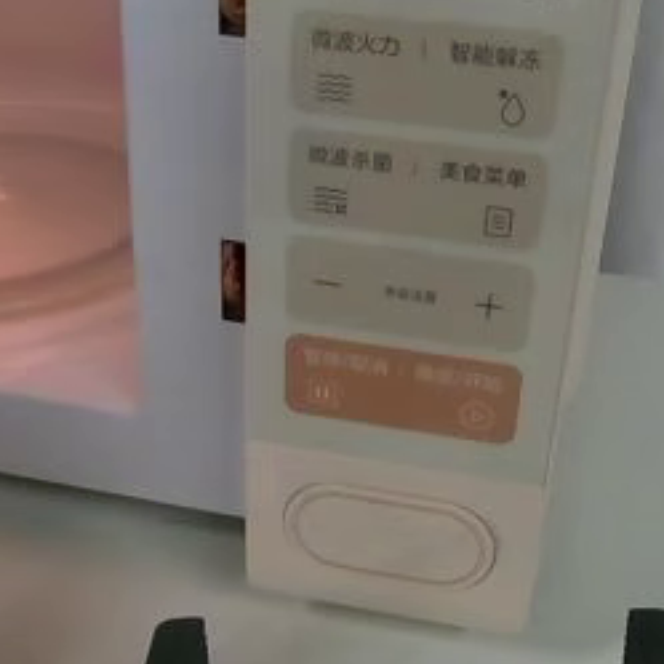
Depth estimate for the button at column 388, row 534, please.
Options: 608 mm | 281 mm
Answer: 281 mm
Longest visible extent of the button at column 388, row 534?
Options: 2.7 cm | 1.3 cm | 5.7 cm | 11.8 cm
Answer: 5.7 cm
